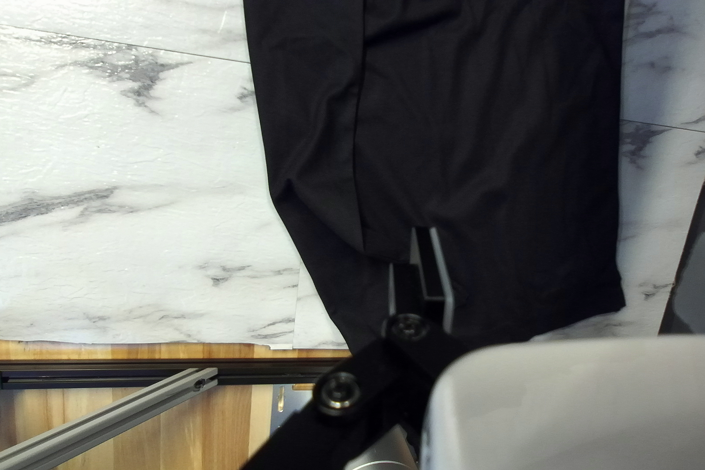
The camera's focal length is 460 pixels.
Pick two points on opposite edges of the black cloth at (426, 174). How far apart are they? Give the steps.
Actual size ≈ 37.7 cm
Endpoints: (268, 174), (617, 174)
Apparent size = 617 - 268 = 349 px
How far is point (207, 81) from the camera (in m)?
0.401
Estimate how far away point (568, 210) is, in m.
0.507
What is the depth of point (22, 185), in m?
0.391
